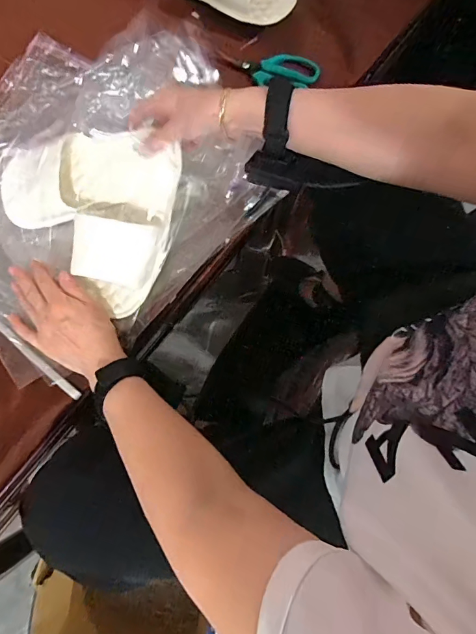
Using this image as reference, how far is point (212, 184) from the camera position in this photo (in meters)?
0.48

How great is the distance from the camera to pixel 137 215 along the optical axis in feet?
1.54

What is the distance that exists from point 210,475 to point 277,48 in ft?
1.92

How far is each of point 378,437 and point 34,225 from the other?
0.45 meters

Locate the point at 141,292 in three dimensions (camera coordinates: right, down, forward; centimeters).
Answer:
(-11.6, -3.0, 45.3)

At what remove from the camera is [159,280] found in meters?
0.48

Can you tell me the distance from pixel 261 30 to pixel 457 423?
22.74 inches

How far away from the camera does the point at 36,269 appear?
462mm

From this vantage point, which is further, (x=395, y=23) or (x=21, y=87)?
(x=395, y=23)

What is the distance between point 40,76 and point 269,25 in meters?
0.34

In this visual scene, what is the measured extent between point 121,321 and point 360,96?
344mm

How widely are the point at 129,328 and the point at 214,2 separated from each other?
499mm

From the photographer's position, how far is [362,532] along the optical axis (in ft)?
0.78

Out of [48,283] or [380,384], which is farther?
[48,283]

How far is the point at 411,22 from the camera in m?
0.68

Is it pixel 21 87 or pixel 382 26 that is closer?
pixel 21 87

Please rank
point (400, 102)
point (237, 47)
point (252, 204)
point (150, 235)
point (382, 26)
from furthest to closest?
1. point (382, 26)
2. point (237, 47)
3. point (252, 204)
4. point (150, 235)
5. point (400, 102)

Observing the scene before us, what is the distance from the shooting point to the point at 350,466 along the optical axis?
29.6 centimetres

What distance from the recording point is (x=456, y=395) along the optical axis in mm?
287

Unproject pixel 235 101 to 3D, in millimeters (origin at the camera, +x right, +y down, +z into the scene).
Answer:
(-4, -222, 397)

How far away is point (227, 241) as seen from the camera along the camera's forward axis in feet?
1.75

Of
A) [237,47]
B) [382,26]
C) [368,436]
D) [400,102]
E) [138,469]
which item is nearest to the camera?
[368,436]

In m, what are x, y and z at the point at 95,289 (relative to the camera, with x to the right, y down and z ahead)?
(-0.173, -0.034, 0.460)
